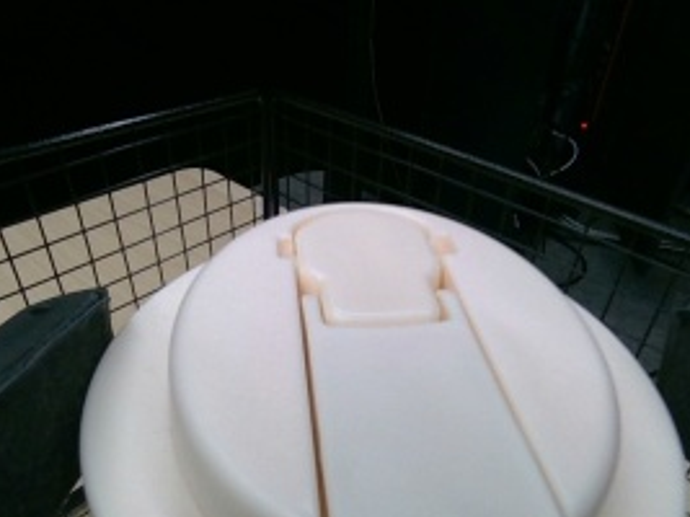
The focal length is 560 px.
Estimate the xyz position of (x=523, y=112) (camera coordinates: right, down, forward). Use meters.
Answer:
(0.449, -0.368, 1.435)

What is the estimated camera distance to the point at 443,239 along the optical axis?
8.8cm

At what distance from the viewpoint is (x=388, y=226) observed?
0.090 m

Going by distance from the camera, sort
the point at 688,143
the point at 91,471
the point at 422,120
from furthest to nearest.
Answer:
1. the point at 422,120
2. the point at 688,143
3. the point at 91,471

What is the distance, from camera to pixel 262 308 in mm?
72

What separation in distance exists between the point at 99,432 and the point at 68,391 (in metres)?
0.013

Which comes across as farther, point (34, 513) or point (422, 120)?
point (422, 120)

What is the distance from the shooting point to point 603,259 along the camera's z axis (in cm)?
170.2

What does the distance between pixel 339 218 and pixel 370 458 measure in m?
0.046

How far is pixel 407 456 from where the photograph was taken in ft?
0.175

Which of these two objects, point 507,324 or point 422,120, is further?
point 422,120

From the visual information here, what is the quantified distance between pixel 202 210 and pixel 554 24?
1.128 metres

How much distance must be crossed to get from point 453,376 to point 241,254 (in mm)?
36

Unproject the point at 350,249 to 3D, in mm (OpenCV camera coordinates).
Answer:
(1, -1, 83)

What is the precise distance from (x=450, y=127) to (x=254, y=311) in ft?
5.081

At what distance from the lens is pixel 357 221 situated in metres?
0.090

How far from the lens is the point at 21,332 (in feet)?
0.235

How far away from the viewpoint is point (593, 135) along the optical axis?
1.698 m

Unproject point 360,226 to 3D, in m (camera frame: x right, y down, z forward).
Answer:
(0.002, -0.005, 0.089)

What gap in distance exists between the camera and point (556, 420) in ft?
0.192

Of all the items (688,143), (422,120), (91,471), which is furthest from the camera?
(422,120)

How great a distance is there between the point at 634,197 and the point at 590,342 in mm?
1645

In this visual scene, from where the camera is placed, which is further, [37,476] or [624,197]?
[624,197]
